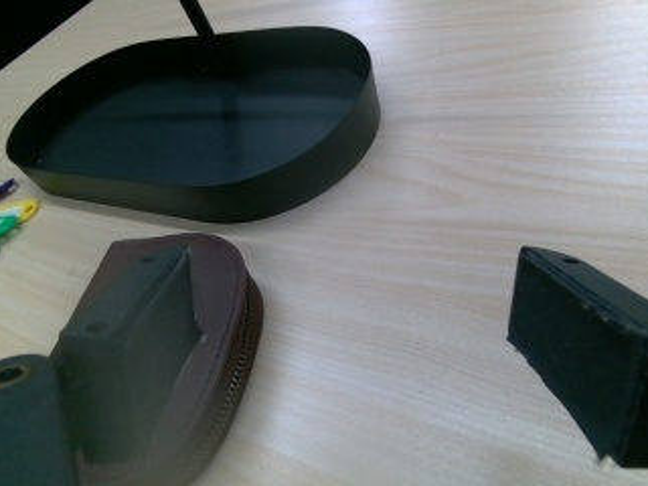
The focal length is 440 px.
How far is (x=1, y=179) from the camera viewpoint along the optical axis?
35.7 centimetres

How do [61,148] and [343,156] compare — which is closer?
[343,156]

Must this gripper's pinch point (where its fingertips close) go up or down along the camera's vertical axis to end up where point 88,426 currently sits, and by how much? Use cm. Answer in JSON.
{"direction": "down", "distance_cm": 2.2}

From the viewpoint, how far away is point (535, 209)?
19.7 centimetres

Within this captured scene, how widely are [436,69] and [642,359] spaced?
0.26 metres

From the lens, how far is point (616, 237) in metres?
0.18

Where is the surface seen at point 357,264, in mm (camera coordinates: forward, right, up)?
(204, 15, -10)

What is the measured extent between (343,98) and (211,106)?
0.347 ft

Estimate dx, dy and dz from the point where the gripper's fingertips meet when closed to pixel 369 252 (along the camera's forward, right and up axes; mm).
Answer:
(94, 15, 2)

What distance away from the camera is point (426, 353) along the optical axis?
17.0cm

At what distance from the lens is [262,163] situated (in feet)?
0.88

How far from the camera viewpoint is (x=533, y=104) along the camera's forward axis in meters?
0.24

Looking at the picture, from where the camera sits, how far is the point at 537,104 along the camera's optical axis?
23.9 centimetres

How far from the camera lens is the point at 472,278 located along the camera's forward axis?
18.4cm

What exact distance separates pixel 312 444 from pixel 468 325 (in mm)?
74

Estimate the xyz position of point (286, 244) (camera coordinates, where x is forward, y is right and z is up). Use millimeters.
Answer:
(224, -19, -1)

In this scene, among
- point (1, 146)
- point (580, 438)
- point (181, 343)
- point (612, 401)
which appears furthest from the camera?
point (1, 146)

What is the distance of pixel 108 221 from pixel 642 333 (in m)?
0.28

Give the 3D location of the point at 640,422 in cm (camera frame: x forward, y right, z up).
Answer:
(6.7, 4.8, -2.7)

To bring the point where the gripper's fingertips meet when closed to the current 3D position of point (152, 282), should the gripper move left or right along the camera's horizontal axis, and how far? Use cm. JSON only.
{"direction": "left", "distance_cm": 3.8}

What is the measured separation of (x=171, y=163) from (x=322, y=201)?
124 mm

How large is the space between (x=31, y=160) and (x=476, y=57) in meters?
0.34

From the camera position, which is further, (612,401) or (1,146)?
(1,146)

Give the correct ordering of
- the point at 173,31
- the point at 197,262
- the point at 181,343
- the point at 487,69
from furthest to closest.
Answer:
the point at 173,31, the point at 487,69, the point at 197,262, the point at 181,343

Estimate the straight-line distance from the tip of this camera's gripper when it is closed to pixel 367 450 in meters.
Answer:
0.08

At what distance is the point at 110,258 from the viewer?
21.1cm
